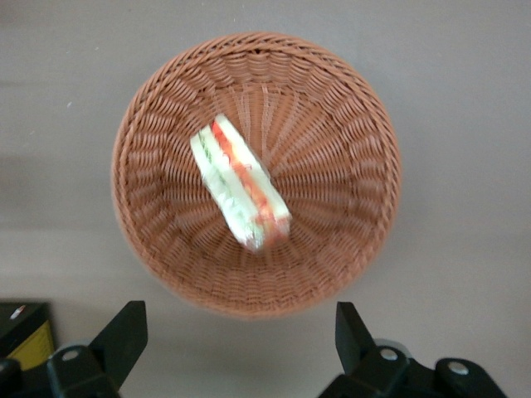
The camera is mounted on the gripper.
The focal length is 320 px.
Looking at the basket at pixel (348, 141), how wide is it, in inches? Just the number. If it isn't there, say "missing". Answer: 11.4
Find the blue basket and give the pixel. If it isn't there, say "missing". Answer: missing
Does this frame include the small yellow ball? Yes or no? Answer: No.
